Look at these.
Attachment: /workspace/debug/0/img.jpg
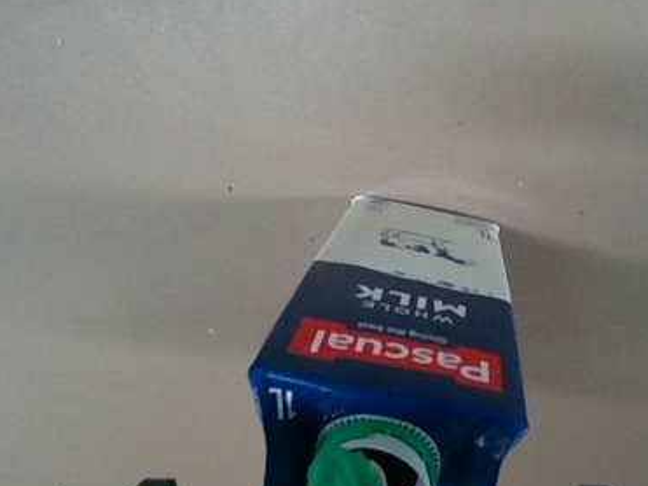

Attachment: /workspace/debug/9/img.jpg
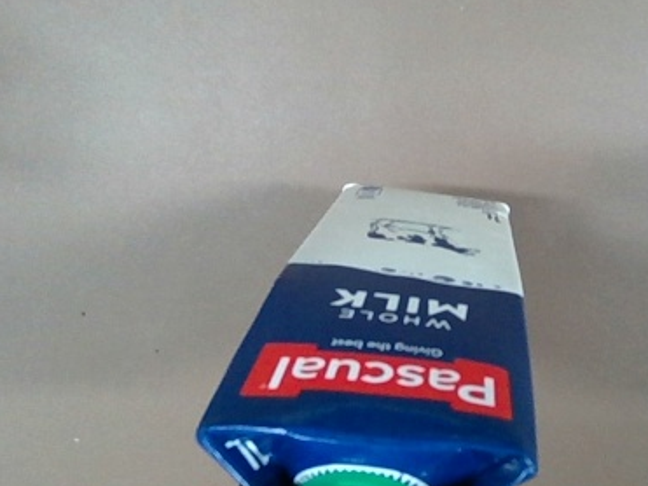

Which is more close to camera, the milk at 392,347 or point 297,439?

point 297,439

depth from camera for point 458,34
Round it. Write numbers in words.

thirty-seven centimetres

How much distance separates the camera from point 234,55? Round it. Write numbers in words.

thirty-nine centimetres

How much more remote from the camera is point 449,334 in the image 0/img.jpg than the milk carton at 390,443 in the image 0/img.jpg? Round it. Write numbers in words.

four centimetres

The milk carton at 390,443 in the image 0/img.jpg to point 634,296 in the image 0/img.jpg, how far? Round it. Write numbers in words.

twenty-three centimetres

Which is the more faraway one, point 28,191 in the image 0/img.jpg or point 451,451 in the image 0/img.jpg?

point 28,191 in the image 0/img.jpg

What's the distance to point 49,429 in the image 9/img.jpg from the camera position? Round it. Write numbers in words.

forty-four centimetres

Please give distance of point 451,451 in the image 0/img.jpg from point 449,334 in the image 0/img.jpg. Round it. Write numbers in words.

four centimetres

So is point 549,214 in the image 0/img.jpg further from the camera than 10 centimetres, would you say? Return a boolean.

true

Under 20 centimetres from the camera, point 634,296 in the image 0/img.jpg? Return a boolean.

false

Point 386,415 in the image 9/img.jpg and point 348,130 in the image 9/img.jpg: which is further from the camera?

point 348,130 in the image 9/img.jpg

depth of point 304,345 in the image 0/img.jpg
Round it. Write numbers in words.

eighteen centimetres

